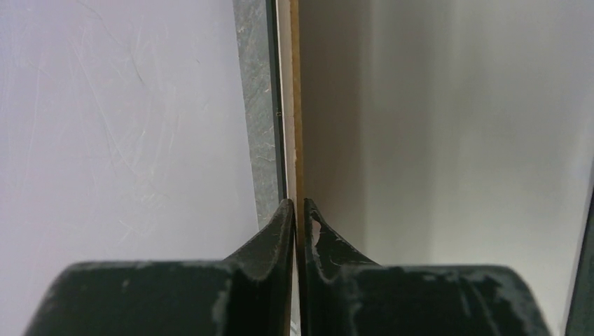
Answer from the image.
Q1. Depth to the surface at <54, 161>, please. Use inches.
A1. about 17.6 inches

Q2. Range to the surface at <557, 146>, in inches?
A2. about 6.3 inches

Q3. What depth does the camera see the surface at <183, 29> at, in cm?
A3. about 51.9 centimeters

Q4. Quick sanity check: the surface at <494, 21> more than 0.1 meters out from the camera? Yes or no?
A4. yes

